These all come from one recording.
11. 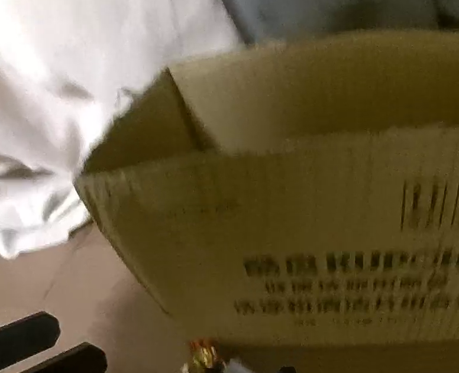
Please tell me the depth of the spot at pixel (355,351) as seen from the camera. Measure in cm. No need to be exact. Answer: 20 cm
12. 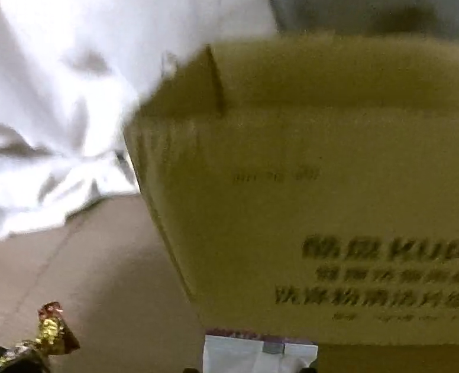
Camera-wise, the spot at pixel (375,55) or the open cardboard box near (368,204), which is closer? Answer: the open cardboard box near (368,204)
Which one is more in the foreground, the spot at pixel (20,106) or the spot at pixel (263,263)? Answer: the spot at pixel (263,263)
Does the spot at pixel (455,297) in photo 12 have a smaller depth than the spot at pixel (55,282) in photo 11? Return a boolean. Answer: true
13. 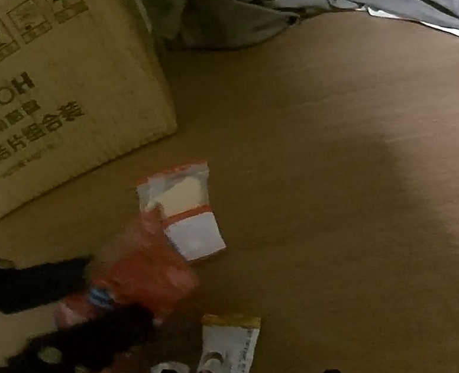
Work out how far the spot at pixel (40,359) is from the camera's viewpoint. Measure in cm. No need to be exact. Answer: 9 cm
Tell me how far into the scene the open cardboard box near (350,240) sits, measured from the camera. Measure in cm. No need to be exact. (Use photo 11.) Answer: 14 cm
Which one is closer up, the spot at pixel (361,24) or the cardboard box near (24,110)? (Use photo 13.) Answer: the cardboard box near (24,110)
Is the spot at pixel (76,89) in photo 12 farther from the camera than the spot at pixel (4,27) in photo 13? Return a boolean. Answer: true
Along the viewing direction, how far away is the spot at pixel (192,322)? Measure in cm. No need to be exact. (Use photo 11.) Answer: 21 cm
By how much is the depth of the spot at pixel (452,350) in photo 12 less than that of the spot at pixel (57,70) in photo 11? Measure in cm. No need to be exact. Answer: 12 cm
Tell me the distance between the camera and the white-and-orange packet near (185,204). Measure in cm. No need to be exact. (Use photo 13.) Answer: 19 cm
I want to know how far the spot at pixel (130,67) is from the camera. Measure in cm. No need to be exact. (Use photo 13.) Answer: 20 cm
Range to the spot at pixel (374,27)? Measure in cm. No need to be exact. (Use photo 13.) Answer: 30 cm
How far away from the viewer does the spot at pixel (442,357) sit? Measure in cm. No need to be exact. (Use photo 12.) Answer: 17 cm
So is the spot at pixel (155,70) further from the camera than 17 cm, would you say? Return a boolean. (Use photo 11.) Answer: true
